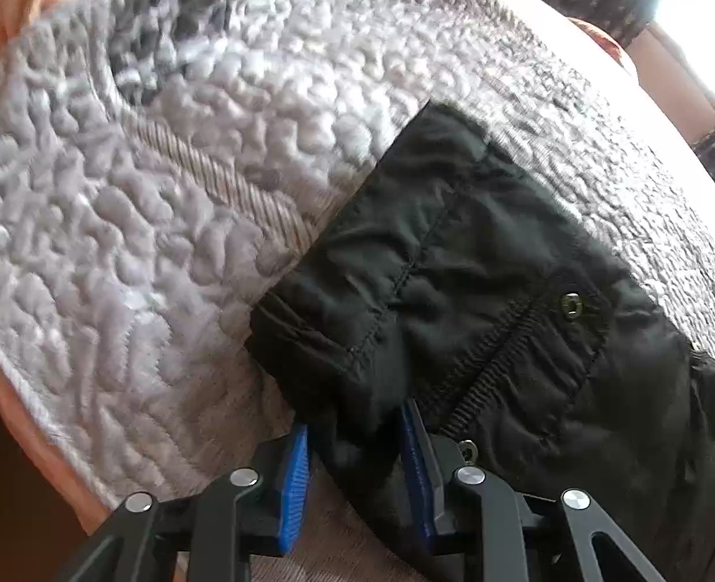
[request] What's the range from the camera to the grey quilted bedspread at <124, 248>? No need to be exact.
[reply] 0.14 metres
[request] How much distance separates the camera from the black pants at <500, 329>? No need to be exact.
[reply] 0.13 metres
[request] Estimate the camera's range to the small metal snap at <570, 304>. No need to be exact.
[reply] 0.14 metres
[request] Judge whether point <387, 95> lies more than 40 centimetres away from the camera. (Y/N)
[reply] N
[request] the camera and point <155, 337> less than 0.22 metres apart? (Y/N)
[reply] Y
